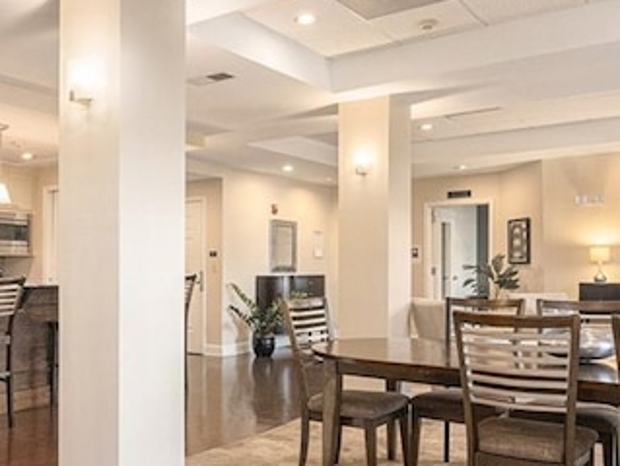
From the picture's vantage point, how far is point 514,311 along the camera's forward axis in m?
4.70

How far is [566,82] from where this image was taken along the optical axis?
5539 mm

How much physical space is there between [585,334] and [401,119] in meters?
2.71

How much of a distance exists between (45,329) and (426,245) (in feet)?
21.0

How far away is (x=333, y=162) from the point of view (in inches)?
364

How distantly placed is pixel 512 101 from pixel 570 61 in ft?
3.70

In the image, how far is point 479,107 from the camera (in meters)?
6.26

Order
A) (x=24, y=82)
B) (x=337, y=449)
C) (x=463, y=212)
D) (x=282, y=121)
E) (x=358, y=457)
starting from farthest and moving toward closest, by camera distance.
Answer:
(x=463, y=212), (x=282, y=121), (x=24, y=82), (x=358, y=457), (x=337, y=449)

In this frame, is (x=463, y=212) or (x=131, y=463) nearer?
(x=131, y=463)

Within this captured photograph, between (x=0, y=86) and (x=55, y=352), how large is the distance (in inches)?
85.2

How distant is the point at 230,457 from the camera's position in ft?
13.3

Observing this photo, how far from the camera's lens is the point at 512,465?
9.11 feet

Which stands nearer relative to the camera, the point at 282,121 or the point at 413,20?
the point at 413,20

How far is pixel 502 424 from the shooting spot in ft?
9.63

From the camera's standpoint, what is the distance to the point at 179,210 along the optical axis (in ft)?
11.2

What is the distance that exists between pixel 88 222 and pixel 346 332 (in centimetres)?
311

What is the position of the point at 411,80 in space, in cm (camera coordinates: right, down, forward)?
(73, -113, 533)

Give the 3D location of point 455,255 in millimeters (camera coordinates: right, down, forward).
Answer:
(2364, 392, 11681)

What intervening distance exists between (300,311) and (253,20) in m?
2.02

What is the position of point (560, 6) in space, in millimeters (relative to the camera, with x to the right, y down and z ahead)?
(1555, -1415, 4631)

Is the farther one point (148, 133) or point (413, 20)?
point (413, 20)

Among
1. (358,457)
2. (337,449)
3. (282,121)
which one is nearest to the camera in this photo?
(337,449)

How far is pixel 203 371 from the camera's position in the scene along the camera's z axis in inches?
294
